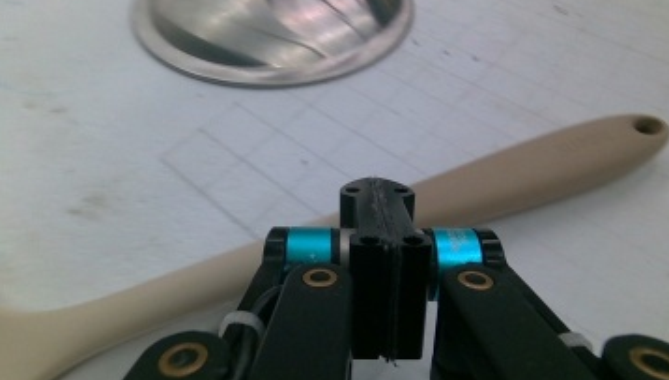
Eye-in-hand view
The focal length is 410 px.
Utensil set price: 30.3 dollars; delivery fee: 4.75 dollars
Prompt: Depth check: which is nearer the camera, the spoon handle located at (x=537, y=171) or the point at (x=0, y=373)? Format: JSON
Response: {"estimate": "point at (x=0, y=373)"}

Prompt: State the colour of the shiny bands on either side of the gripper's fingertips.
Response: The bands are bright turquoise blue.

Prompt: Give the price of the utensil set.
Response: 30.3 dollars

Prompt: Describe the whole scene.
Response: A black gripper with its fingers together is in front of a long beige utensil lying diagonally on a white surface. Faint lines and smudges mark the surface, and part of a shiny round metal object is visible at the top.

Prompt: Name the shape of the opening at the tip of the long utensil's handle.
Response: Round or oval

